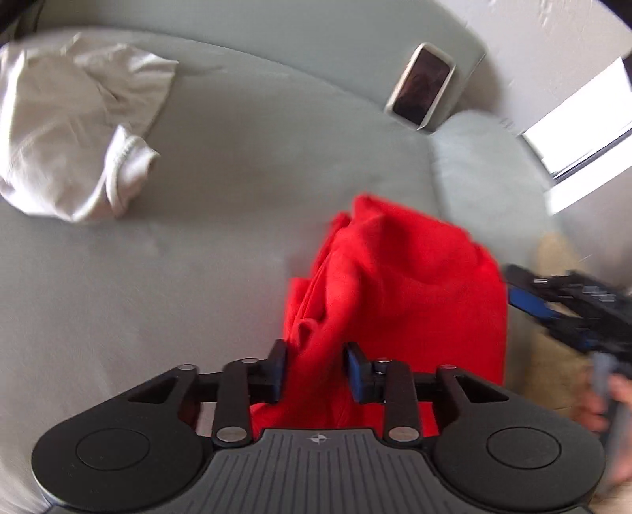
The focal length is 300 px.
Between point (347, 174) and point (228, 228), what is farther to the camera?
point (347, 174)

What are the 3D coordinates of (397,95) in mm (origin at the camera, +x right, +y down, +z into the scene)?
(140, -325, 437)

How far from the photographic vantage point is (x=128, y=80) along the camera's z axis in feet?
0.741

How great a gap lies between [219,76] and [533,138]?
1078mm

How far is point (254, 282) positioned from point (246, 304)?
20 millimetres

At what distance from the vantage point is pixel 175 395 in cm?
7.3

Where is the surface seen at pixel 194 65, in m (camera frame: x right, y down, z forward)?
(-0.168, -0.285, 0.291)

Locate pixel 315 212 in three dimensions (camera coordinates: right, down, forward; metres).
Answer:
(-0.004, -0.063, 0.278)

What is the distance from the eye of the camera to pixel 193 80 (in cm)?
28.0

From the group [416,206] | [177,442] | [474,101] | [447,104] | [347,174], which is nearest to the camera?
[177,442]

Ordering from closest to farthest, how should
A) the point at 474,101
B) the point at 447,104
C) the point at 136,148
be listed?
the point at 136,148, the point at 447,104, the point at 474,101

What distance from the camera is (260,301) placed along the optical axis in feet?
0.698

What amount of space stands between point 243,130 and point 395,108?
1.029 ft

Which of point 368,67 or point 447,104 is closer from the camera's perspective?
point 368,67

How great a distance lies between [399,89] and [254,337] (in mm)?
479

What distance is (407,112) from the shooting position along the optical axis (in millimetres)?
459

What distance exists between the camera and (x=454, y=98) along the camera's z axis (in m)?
0.461

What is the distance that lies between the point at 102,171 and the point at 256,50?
36.7 cm

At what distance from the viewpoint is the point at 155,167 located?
0.219 meters

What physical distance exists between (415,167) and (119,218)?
0.399 meters

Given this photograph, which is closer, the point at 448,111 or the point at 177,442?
the point at 177,442

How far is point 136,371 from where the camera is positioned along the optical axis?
0.485 feet

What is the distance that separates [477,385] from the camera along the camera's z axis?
0.265 feet
